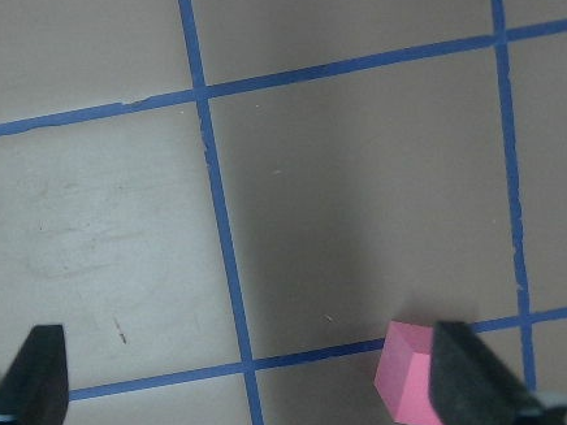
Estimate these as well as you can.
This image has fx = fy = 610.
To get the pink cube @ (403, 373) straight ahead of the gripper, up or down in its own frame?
down

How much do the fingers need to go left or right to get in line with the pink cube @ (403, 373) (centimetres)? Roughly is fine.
13 cm right

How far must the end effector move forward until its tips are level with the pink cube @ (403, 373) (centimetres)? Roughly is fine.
28 cm

